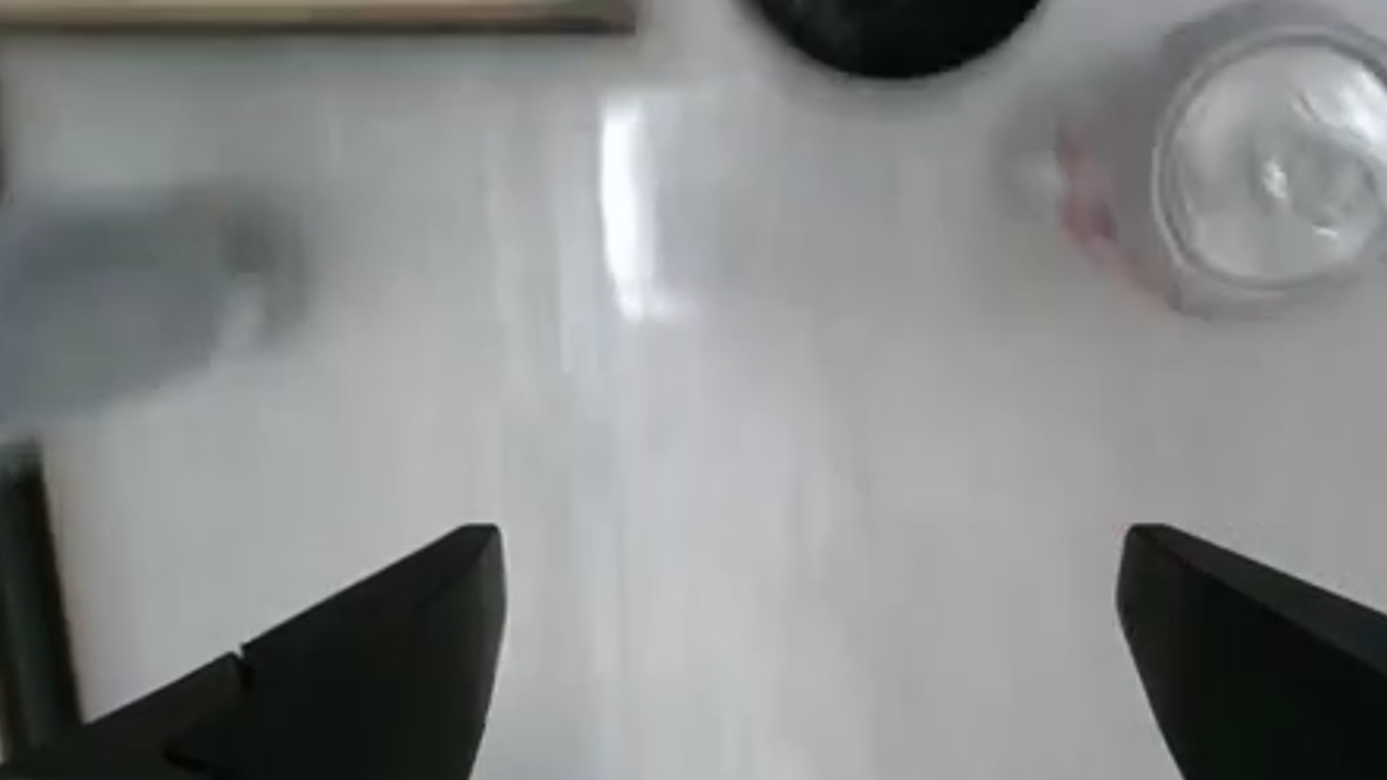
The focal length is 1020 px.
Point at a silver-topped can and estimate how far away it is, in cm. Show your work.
Position in the image: (1250, 139)
Edges: (1181, 26), (1314, 292)
Size in the image = √((1314 - 1181)² + (292 - 26)²) = 297 px
Real size ≈ 6.9 cm
Depth = focal length · real size / size in the image = 1020 · 6.9 / 297 = 23.7 cm
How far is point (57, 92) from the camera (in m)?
0.38
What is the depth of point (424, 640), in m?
0.08
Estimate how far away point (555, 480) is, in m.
0.39
